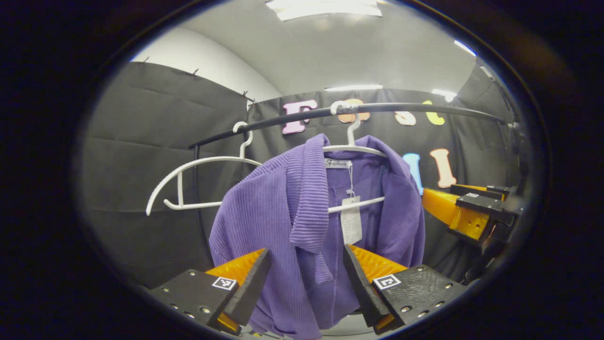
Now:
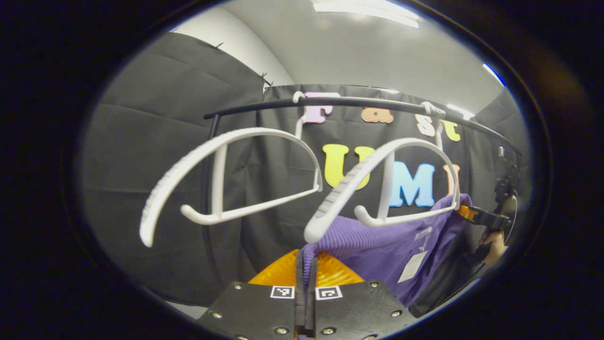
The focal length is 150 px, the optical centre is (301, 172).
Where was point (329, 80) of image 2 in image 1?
[312, 85]
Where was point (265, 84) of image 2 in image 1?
[248, 101]
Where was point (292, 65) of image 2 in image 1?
[275, 77]
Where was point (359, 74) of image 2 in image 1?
[340, 75]
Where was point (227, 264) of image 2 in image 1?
hidden
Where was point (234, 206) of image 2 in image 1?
hidden
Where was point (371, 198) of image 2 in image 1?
hidden
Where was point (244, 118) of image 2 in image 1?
[231, 139]
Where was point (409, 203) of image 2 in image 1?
hidden
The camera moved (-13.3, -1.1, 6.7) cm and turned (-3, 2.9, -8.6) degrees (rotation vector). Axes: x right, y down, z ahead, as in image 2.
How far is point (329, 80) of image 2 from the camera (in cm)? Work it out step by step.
In image 1: (312, 85)
Lens distortion: too large to triangulate
Depth ~ 236.5 cm
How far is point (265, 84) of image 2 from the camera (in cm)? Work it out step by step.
In image 1: (248, 101)
Lens distortion: too large to triangulate
Depth ~ 116.4 cm
